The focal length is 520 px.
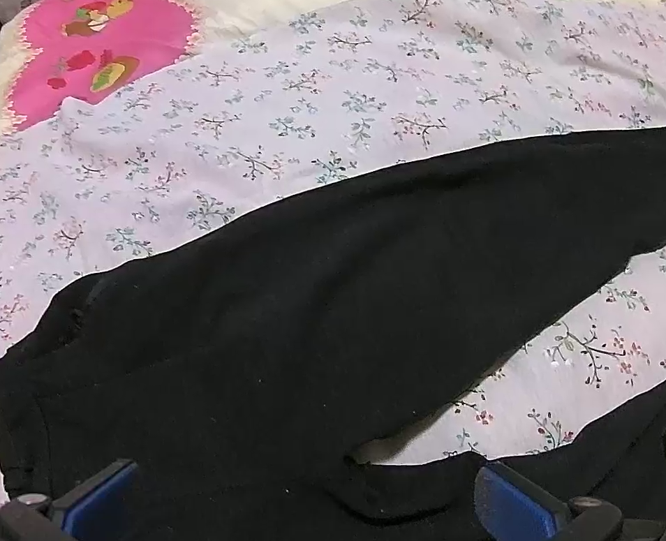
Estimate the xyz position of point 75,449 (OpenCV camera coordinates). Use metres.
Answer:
(-0.192, 0.129, 0.330)

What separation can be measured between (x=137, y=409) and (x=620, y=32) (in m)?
0.716

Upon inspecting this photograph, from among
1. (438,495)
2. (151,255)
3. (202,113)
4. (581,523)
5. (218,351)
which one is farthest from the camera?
(202,113)

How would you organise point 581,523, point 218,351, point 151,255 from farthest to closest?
point 151,255, point 218,351, point 581,523

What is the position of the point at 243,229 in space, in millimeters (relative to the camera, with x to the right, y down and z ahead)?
(-74, -35, 421)

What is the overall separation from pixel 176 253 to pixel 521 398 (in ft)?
0.952

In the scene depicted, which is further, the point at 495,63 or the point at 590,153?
the point at 495,63

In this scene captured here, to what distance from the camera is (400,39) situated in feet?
1.996

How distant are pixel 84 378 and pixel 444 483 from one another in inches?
10.76

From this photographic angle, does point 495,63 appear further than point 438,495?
Yes

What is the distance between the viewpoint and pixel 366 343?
1.156 ft

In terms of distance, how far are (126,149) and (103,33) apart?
37.4 cm

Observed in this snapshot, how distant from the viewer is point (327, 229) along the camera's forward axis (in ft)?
1.370

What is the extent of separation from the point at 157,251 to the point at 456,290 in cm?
26.1

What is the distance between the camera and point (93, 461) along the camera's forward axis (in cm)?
32.5

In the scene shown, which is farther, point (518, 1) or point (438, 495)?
point (518, 1)

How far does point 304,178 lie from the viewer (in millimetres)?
475

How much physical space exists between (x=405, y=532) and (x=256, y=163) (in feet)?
1.170

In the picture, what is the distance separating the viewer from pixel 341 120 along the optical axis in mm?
516

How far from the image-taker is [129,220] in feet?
1.516

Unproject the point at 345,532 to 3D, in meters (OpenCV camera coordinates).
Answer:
(0.009, 0.160, 0.286)

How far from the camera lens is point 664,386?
0.295 metres

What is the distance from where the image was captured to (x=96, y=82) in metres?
0.661
